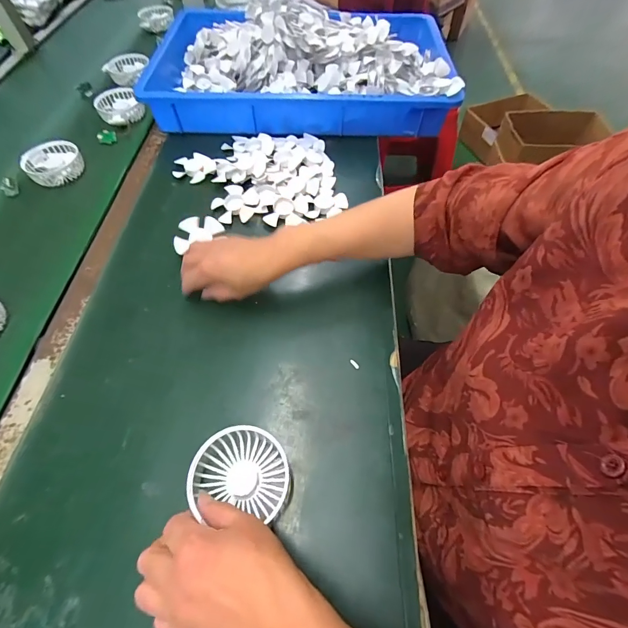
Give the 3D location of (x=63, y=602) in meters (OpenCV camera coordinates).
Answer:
(-0.210, 0.242, 0.294)

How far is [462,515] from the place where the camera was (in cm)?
30.3

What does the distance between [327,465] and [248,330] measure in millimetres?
183

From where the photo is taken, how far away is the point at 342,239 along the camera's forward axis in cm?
38.7

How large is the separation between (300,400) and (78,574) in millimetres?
244

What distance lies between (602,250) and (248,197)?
44.6 cm

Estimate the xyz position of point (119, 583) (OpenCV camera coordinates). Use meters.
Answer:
(-0.167, 0.231, 0.302)

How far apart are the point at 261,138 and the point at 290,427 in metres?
0.486

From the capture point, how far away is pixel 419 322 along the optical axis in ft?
3.414

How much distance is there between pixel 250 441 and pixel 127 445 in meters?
0.131

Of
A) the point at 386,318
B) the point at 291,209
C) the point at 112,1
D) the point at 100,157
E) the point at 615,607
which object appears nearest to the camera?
the point at 615,607

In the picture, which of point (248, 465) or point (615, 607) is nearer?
point (615, 607)

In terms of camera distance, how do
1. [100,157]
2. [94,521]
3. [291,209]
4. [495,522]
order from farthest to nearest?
1. [100,157]
2. [291,209]
3. [94,521]
4. [495,522]

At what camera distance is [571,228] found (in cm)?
24.0

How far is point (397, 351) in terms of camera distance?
16.44 inches

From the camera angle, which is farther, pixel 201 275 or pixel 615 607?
pixel 201 275

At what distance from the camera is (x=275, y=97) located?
1.858 ft

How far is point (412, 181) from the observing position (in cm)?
171.4

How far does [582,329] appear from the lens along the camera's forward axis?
0.731 feet

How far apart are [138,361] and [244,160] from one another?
0.365m

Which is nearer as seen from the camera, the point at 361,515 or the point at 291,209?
the point at 361,515

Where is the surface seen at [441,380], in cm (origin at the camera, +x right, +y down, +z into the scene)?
(13.2, 6.8, 36.2)

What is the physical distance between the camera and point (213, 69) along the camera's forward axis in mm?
644
